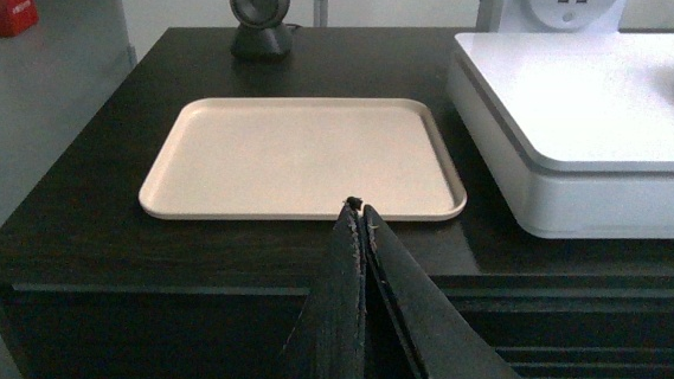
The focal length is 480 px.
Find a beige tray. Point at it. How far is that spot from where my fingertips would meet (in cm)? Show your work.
Where the fingertips would meet: at (355, 228), depth ≈ 10.0 cm
Beige tray: at (252, 158), depth ≈ 51.3 cm
Forward = object depth - fingertip depth = 51.3 - 10.0 = 41.3 cm
Right of the fingertips ≈ -7.5 cm
Down from the fingertips ≈ 1.7 cm
Straight-line distance = √(forward² + right² + down²) = √(41.3² + (-7.5)² + 1.7²) = 42.0 cm
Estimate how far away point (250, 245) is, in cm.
40.2
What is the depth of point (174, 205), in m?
0.442
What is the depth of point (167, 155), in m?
0.508
